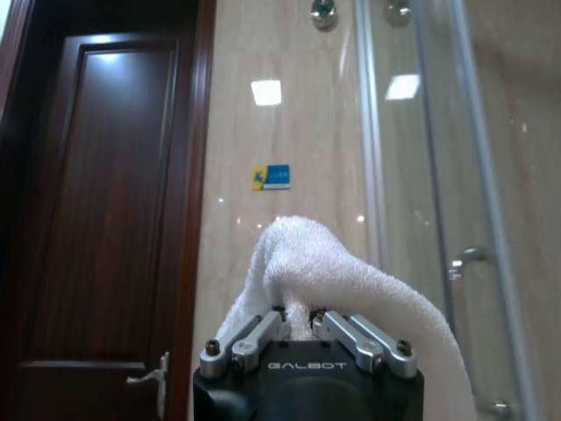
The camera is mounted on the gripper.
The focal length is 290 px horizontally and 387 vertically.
Distance from camera to the spot at <402, 70>: does it exceed 1800 mm?
Answer:
No
I want to know how far the spot at <339, 32> is from the camera. Measure in millimeters.
Answer:
1047 mm
distance the spot at <23, 96> and the spot at <402, 70>
Measure in millimeters.
Answer:
1452 mm
Which is farther out, the spot at <505, 82> or the spot at <65, 181>?
Answer:
The spot at <65, 181>
What distance separates the spot at <65, 181> from the spot at <339, 32> (millimeters)?
Answer:
1144 mm
